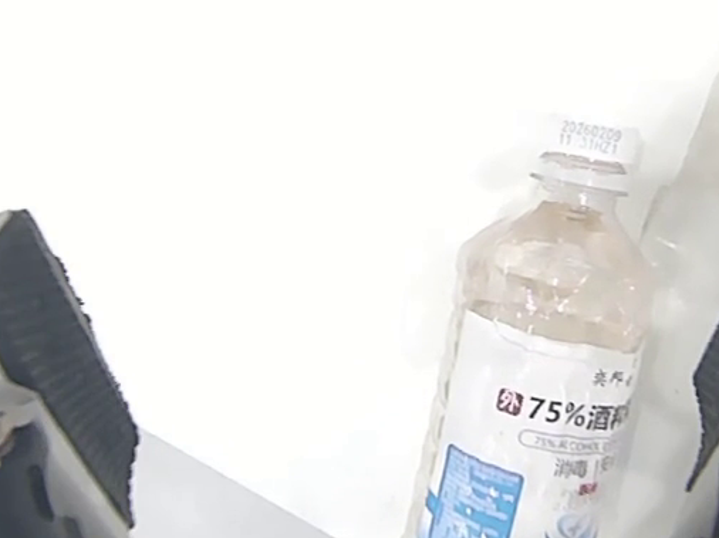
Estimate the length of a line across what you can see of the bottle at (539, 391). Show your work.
Real span ≈ 5.8 cm
Opposite edges: (443, 371), (629, 410)
Apparent span = √((629 - 443)² + (410 - 371)²) = 190 px
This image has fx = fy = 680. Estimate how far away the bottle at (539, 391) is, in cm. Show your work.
Depth = focal length · real span / apparent span = 680 · 5.8 / 190 = 20.8 cm
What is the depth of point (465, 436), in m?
0.21
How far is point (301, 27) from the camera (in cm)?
26.2
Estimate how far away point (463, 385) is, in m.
0.21
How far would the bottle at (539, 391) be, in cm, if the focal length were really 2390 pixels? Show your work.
Depth = focal length · real span / apparent span = 2390 · 5.8 / 190 = 73.0 cm
